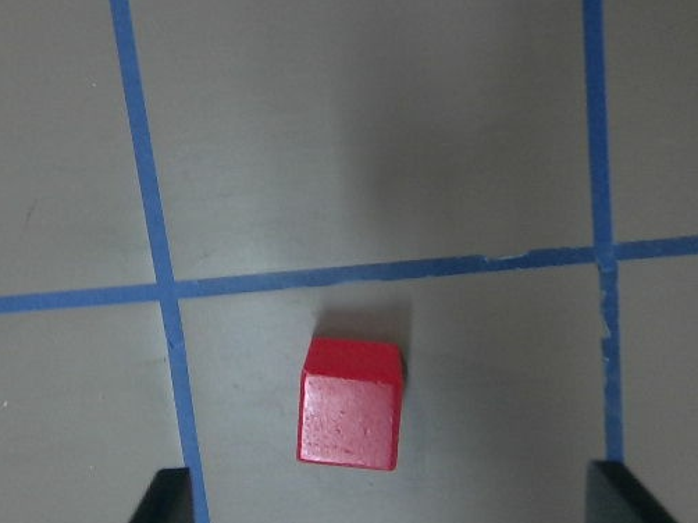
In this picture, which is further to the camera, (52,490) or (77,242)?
(52,490)

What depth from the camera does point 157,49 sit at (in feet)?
1.079

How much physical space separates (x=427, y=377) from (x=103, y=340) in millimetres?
183

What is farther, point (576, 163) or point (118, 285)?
point (118, 285)

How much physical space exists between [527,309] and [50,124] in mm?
273

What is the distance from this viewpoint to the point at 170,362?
0.364 meters

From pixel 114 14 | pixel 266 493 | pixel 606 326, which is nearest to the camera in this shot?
pixel 114 14

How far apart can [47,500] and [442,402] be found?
0.792 feet

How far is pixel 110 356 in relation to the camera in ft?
1.195

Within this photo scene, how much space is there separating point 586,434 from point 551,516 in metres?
0.053

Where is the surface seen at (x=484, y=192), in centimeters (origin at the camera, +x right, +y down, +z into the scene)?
(7.1, -3.6, 33.8)

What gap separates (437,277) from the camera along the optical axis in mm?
349

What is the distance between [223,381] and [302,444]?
74 millimetres

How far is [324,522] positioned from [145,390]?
13.0 cm

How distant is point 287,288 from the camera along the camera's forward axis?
353 millimetres

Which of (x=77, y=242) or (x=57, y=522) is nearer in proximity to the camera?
(x=77, y=242)

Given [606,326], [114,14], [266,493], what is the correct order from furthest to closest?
[266,493]
[606,326]
[114,14]

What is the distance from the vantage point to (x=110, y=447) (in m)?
0.376

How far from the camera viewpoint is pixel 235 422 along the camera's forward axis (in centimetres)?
37.1

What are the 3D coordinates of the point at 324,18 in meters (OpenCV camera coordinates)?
(-0.012, -0.123, 0.323)

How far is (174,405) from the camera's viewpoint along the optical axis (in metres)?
0.370

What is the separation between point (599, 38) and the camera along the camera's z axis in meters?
0.320

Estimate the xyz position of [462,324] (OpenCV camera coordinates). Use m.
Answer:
(0.062, 0.034, 0.354)
